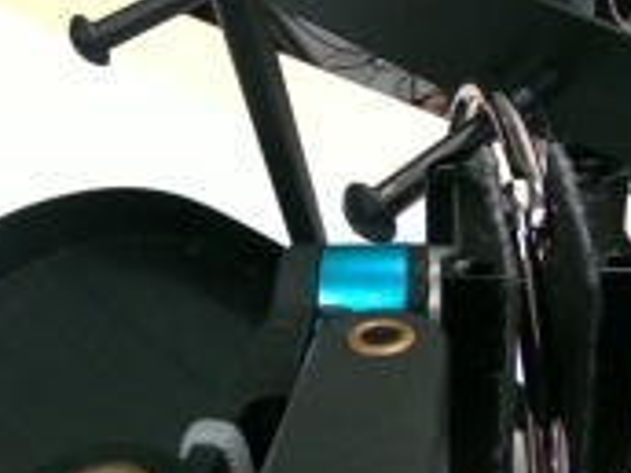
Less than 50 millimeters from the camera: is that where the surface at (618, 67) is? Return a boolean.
False

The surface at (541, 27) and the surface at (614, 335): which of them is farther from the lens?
The surface at (541, 27)

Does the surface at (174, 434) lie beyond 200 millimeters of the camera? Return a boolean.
True

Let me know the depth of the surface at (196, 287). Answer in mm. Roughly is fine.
347 millimeters

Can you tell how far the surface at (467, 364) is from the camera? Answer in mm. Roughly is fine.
84 millimeters

